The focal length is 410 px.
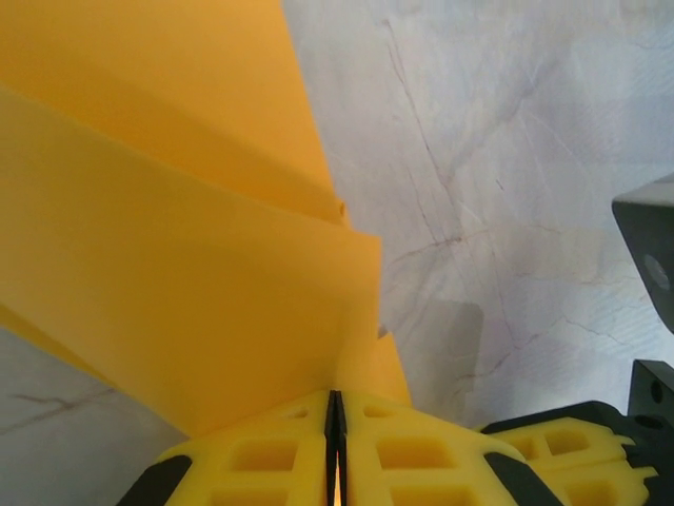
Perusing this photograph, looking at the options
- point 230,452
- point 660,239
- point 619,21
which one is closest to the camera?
point 230,452

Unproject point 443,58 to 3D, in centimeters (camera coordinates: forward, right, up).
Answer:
(9.9, 2.7, 4.7)

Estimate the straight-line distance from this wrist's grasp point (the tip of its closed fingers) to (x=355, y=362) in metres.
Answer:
0.012

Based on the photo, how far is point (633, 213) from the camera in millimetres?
102

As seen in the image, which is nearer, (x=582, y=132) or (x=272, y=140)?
(x=272, y=140)

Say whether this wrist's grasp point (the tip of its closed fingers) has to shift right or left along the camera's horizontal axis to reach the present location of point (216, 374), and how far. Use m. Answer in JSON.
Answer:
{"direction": "left", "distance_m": 0.022}

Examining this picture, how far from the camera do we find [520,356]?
0.493 ft

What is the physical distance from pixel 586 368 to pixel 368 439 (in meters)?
0.171

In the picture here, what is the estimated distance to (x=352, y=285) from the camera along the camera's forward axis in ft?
0.293

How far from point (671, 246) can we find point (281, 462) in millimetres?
97

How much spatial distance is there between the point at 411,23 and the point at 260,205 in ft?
0.181

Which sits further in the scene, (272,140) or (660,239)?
(660,239)

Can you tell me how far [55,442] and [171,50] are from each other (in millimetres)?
63

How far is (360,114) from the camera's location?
3.43 inches

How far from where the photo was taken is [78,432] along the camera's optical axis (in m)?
0.065

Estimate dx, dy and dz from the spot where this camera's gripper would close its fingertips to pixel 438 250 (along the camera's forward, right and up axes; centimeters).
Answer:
(1.8, 2.8, 3.6)

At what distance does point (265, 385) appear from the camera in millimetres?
83

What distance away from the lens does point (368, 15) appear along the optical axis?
0.276ft

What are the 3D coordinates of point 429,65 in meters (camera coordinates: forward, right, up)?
(0.097, 0.023, 0.044)

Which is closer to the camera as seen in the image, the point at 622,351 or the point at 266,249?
the point at 266,249

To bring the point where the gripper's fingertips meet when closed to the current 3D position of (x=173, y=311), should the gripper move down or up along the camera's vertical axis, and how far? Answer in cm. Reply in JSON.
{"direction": "up", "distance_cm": 2.6}

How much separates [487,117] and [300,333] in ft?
0.258

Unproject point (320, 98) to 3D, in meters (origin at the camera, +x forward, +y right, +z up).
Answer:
(0.081, -0.002, 0.030)

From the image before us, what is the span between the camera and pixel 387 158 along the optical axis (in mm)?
94

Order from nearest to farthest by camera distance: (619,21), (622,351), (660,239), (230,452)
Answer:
(230,452)
(660,239)
(619,21)
(622,351)

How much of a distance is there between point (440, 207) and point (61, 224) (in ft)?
0.275

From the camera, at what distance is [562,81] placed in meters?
0.135
